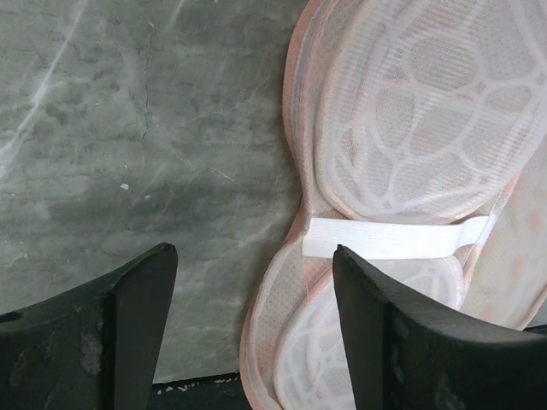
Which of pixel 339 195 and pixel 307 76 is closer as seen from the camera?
pixel 307 76

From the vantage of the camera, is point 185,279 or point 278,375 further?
point 278,375

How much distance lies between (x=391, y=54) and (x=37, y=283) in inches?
7.93

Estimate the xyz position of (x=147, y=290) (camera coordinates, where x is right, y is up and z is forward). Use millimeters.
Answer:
(-39, -27, 114)

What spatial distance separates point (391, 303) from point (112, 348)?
6.8cm

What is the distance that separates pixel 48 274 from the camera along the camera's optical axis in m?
0.162

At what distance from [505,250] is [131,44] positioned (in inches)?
12.90

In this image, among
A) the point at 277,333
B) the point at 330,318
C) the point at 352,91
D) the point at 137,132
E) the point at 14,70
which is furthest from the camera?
the point at 330,318

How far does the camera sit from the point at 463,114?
215 mm

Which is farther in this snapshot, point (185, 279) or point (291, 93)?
point (185, 279)

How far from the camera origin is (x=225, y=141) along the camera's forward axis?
176 mm

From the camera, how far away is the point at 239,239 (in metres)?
0.200

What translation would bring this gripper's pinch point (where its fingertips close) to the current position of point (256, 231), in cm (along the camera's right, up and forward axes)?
(-0.1, 0.4, 5.4)

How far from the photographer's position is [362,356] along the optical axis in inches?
4.03

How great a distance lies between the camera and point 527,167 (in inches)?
11.63

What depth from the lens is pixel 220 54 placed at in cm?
16.0

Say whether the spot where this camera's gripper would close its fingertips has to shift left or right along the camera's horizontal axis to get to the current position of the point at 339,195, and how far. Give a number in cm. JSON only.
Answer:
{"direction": "right", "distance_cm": 4.4}

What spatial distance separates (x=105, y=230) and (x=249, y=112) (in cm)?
8.6

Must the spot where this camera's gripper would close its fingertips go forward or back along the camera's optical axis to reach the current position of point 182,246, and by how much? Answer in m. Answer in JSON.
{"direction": "forward", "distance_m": 0.037}

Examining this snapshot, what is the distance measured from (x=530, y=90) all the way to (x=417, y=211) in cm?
9.0

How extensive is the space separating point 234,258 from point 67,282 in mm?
82

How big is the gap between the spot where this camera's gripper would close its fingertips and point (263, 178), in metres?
0.054

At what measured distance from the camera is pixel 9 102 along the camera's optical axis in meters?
0.133

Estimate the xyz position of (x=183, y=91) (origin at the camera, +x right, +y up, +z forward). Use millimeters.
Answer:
(-39, 49, 159)

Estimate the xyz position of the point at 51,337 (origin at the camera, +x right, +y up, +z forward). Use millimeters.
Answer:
(-39, -24, 64)

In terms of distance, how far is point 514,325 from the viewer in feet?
1.202

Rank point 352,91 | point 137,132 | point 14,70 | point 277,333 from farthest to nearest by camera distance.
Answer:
point 277,333, point 352,91, point 137,132, point 14,70
